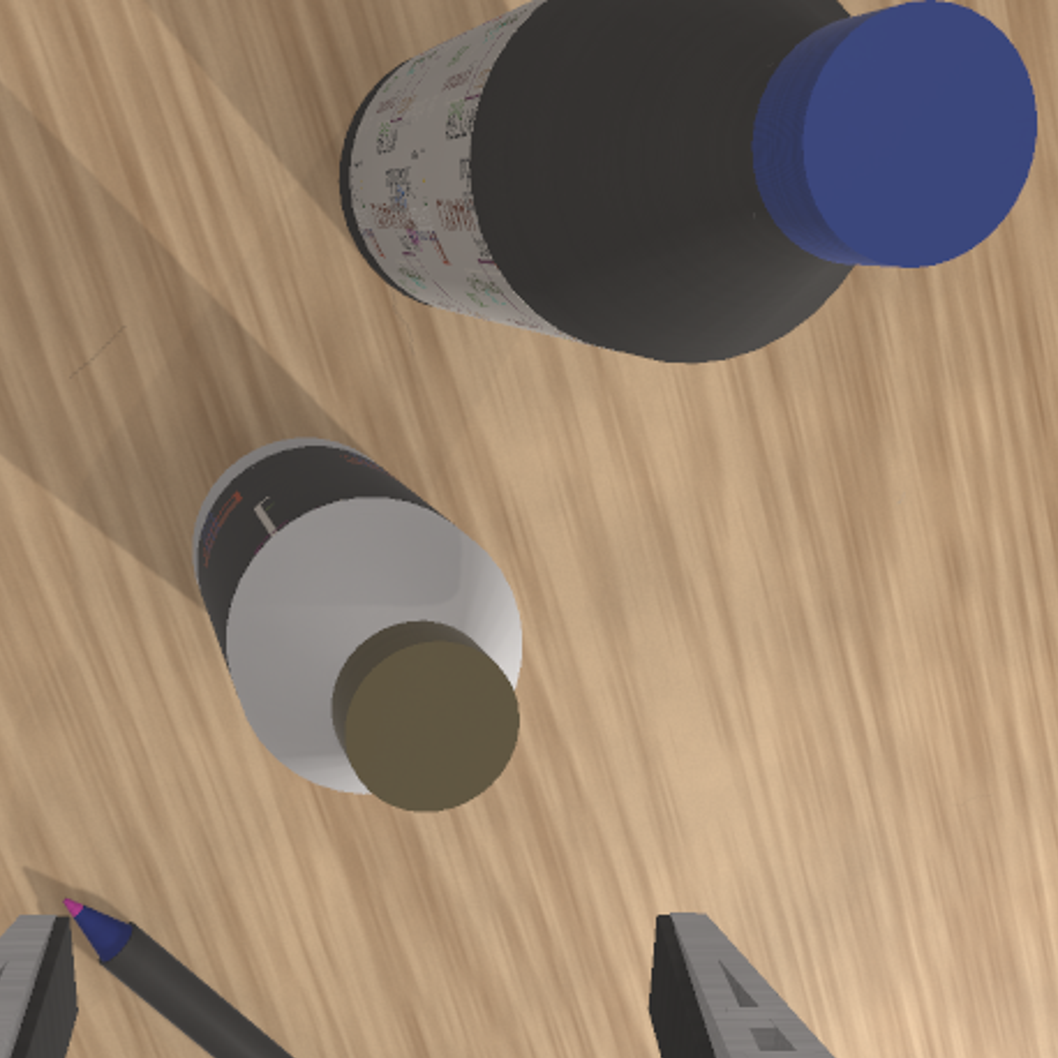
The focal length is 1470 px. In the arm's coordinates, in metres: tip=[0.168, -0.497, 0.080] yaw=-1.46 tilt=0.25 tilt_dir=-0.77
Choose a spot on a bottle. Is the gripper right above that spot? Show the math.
Bottle: pixel (359, 627)
Going straight down, the gripper lands at: (239, 650)
Error right in the picture ≈ 0.018 m
Error up in the picture ≈ 0.010 m
Picture right, in the arm's axes = (cos(yaw), sin(yaw)) = (cos(-1.46), sin(-1.46)) = (0.111, -0.994)
Picture up, in the arm's axes = (-sin(yaw), cos(yaw)) = (0.994, 0.111)
Move = error right · picture right + error up · picture up = 0.018 · (0.111, -0.994) + 0.010 · (0.994, 0.111) = (0.012, -0.017) m
Target = tip + move = (0.168, -0.497) + (0.012, -0.017) = (0.180, -0.514) m
Length of the move = √(0.012² + (-0.017)²) = 0.021 m
Lined up (within 0.02 m)? 0.021 ≥ 0.02, so no
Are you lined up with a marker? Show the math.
Marker: pixel (202, 1012)
Going straight down, the gripper lands at: (239, 650)
Error right in the picture ≈ -0.002 m
Error up in the picture ≈ -0.124 m
Picture right, in the arm's axes = (cos(yaw), sin(yaw)) = (cos(-1.46), sin(-1.46)) = (0.111, -0.994)
Picture up, in the arm's axes = (-sin(yaw), cos(yaw)) = (0.994, 0.111)
Move = error right · picture right + error up · picture up = -0.002 · (0.111, -0.994) + (-0.124) · (0.994, 0.111) = (-0.123, -0.012) m
Target = tip + move = (0.168, -0.497) + (-0.123, -0.012) = (0.045, -0.509) m
Length of the move = √((-0.123)² + (-0.012)²) = 0.124 m
Lined up (within 0.02 m)? 0.124 ≥ 0.02, so no
